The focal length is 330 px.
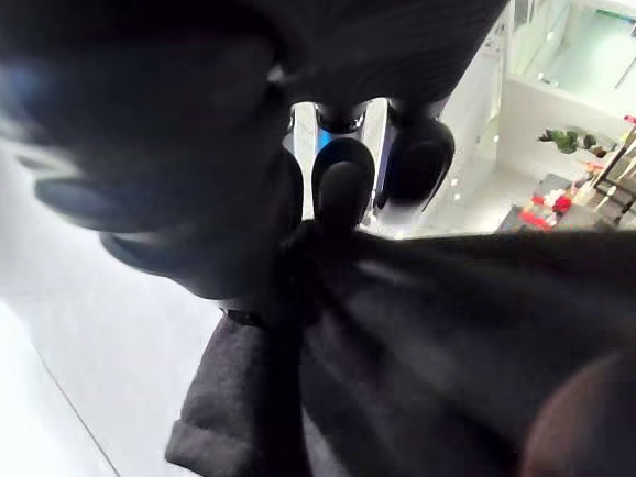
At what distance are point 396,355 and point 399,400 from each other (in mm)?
11

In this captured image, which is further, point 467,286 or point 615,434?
point 467,286

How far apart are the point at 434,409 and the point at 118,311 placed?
3.053ft

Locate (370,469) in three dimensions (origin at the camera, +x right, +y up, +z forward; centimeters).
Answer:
(1.3, -5.6, 7.8)

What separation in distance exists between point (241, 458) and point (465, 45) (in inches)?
4.30

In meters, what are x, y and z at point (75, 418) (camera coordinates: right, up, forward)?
(-0.624, -0.463, 0.824)

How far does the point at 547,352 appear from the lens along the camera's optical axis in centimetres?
6.8

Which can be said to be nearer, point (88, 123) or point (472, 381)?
point (88, 123)

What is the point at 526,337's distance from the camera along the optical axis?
2.80 inches

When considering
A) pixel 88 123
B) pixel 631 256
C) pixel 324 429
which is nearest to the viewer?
pixel 88 123

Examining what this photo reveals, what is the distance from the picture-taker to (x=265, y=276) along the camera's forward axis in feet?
0.29

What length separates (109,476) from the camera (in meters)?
0.79

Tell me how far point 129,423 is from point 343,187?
96.5 cm

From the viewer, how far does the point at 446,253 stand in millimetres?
88

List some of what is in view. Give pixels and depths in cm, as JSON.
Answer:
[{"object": "black garment", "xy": [467, 363], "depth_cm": 7.5}]

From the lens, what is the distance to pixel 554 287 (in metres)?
0.07

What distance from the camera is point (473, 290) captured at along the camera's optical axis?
0.263ft

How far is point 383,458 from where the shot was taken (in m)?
0.08
